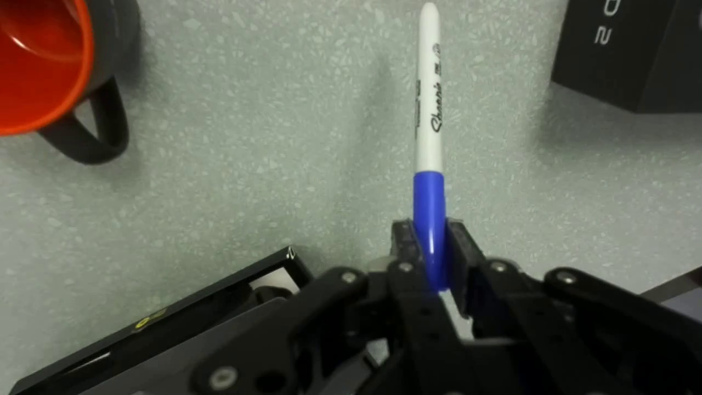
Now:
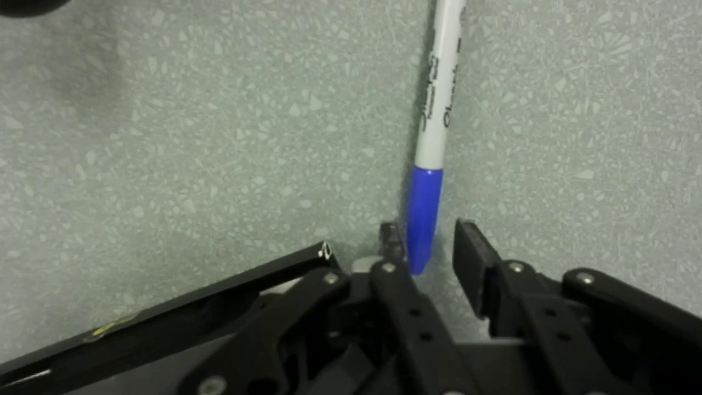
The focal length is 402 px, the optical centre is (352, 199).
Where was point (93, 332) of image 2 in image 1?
[135, 326]
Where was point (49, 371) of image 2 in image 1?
[109, 353]
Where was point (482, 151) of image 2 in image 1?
[382, 180]
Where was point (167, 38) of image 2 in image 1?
[171, 135]
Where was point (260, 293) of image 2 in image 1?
[252, 286]
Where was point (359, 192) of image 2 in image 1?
[308, 213]
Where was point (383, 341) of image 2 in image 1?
on the gripper
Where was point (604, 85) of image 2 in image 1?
[449, 136]
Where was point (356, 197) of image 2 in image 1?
[306, 216]
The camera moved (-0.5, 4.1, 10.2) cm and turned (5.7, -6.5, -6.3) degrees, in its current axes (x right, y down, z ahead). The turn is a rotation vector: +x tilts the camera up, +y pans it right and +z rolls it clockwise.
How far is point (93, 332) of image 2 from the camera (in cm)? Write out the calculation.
In image 1: (135, 326)
Lens distortion: small
Without the rotation = (135, 326) rotated by (-5.7, 6.5, 6.3) degrees = (170, 341)
Disparity in x = 170 - 93 = 77 px
Pixels from centre = 170 - 352 = -182 px
Depth = (focal length * move right - pixels from centre * move ahead) / disparity = (402 * (-0.5) - (-182) * 10.2) / 77 = (-201 - (-1856.4)) / 77 = 1655.4 / 77 = 21.5 cm
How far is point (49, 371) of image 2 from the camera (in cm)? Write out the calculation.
In image 1: (109, 353)
Lens distortion: small
Without the rotation = (109, 353) rotated by (-5.7, 6.5, 6.3) degrees = (143, 364)
Disparity in x = 143 - 49 = 94 px
Pixels from centre = 143 - 352 = -209 px
Depth = (focal length * move right - pixels from centre * move ahead) / disparity = (402 * (-0.5) - (-209) * 10.2) / 94 = (-201 - (-2131.8)) / 94 = 1930.8 / 94 = 20.5 cm
